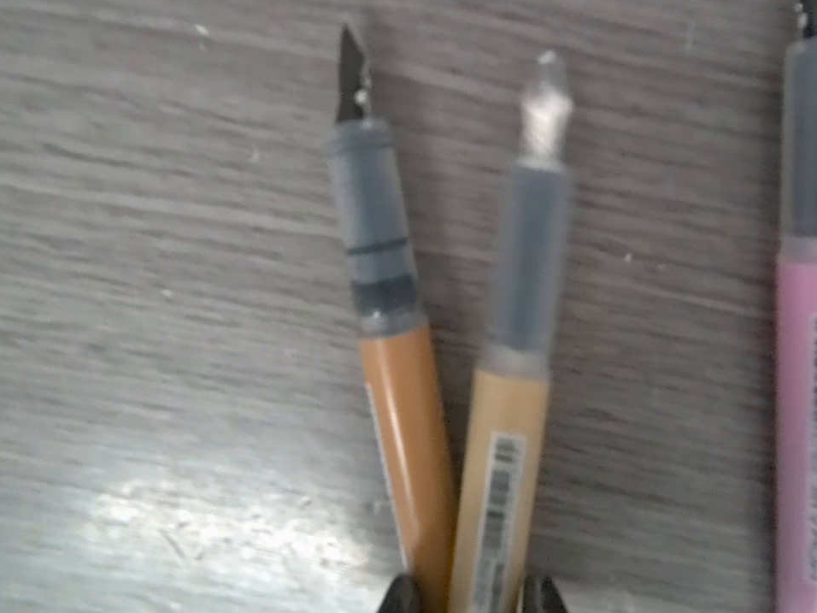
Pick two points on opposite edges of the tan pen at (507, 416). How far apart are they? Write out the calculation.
Real span ≈ 1.1 cm
Edge pixels: (471, 412), (545, 421)
Span in the image = √((545 − 471)² + (421 − 412)²) = 75 px
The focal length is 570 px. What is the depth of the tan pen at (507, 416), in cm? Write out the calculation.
Depth = focal length × real span ÷ span in the image = 570 × 1.1 ÷ 75 = 8.4 cm
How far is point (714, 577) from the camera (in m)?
0.104
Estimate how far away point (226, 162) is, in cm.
9.5
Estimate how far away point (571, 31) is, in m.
0.091
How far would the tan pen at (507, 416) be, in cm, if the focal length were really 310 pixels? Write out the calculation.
Depth = focal length × real span ÷ span in the image = 310 × 1.1 ÷ 75 = 4.5 cm
